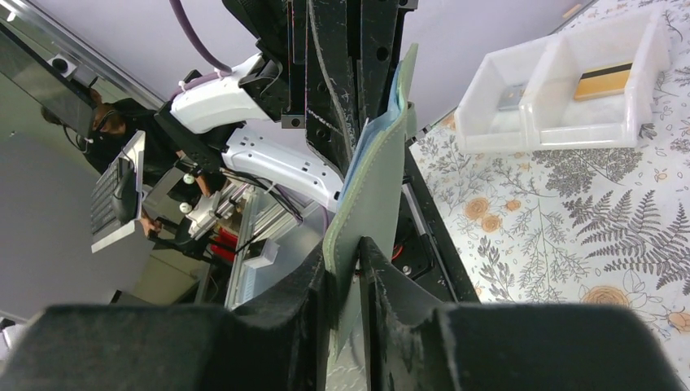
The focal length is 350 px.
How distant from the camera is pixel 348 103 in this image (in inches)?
7.36

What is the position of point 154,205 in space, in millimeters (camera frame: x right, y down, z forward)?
(-478, 15, 861)

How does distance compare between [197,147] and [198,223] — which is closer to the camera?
[197,147]

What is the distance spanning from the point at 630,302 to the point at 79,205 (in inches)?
100.05

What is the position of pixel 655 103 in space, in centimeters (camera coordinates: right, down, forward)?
(38.2, -11.9, 43.3)

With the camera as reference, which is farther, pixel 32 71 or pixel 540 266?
pixel 32 71

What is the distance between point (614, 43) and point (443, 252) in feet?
1.21

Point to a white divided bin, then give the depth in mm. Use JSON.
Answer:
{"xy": [562, 131], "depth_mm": 450}

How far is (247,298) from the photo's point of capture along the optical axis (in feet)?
2.82

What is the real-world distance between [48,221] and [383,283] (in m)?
2.43

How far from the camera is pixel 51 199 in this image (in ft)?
6.42

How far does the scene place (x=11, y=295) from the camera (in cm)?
162.0

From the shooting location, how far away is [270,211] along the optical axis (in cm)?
106.7

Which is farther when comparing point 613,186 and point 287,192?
point 287,192

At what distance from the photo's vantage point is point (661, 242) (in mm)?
346

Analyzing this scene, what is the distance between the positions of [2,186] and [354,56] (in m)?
2.43

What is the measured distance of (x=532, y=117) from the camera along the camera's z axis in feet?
1.53

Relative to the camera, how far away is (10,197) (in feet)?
5.95
